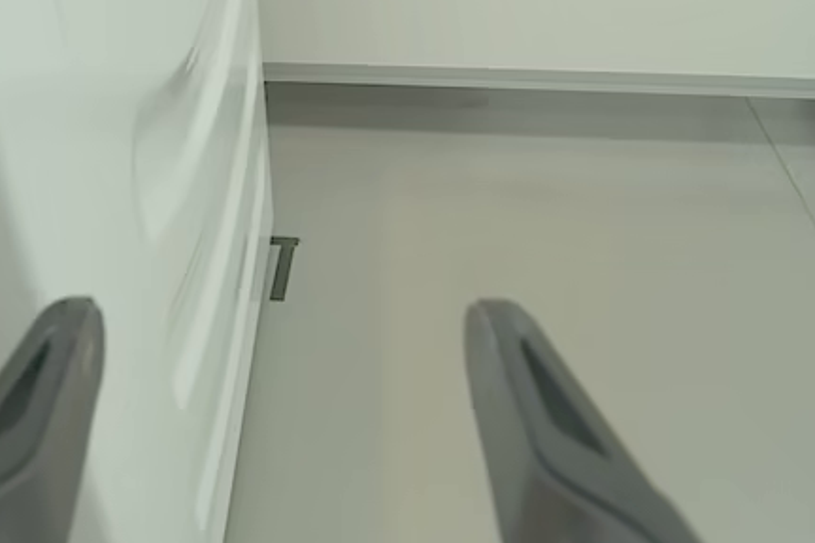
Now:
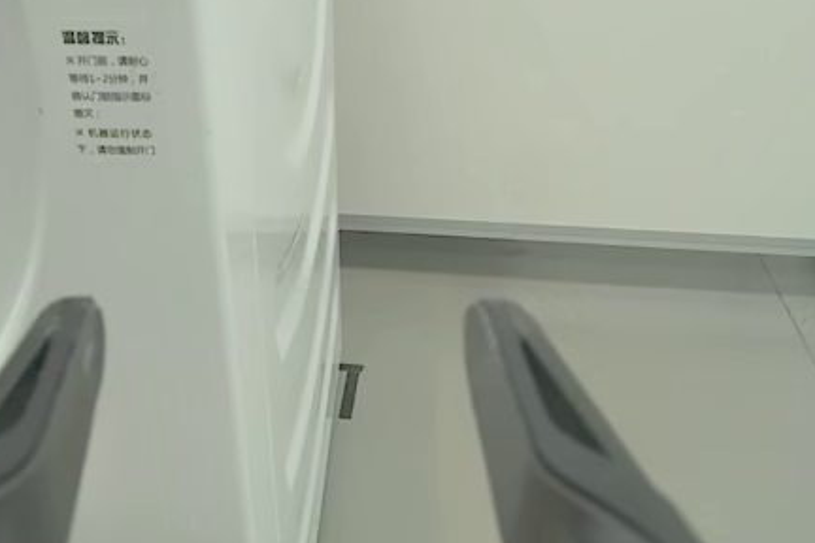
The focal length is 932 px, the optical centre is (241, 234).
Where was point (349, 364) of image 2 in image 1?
[283, 237]
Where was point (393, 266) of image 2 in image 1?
[332, 123]
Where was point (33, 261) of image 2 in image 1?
out of view
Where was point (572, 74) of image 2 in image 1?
out of view
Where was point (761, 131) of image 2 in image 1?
out of view
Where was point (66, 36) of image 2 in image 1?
out of view
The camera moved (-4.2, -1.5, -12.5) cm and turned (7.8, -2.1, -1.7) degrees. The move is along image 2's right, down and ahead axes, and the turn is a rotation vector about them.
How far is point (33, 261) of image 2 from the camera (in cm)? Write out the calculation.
Same point in image 1: out of view, so can't triangulate
Estimated depth ~ 34.4 cm
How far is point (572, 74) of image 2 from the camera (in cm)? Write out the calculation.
Same point in image 1: out of view, so can't triangulate
Estimated depth ~ 84.5 cm
